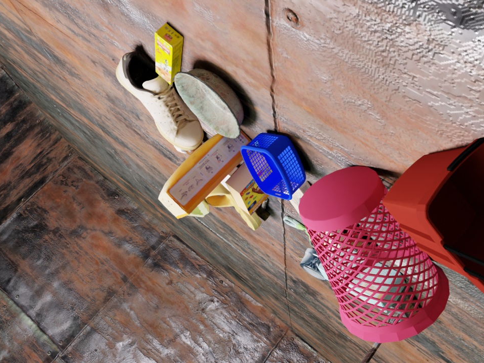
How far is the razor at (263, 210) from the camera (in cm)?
118.0
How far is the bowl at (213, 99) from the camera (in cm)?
84.0
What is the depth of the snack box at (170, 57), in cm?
83.8
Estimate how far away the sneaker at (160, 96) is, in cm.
95.8
